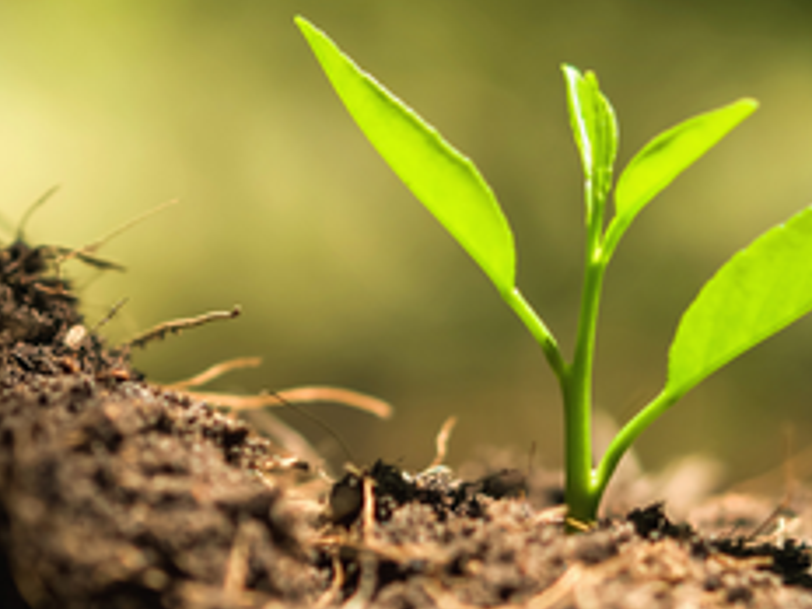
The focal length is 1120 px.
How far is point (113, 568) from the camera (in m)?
0.075
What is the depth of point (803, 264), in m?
0.092
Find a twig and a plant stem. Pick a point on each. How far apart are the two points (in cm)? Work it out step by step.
Twig: at (299, 397), depth ≈ 11.4 cm
Plant stem: at (582, 397), depth ≈ 9.9 cm
Difference across the image ≈ 2.6 cm
Depth difference = 11.4 - 9.9 = 1.5 cm
Straight-line distance = sqrt(difference across the image^2 + depth difference^2) = sqrt(2.6^2 + 1.5^2) = 3.0 cm
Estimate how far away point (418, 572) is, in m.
0.086
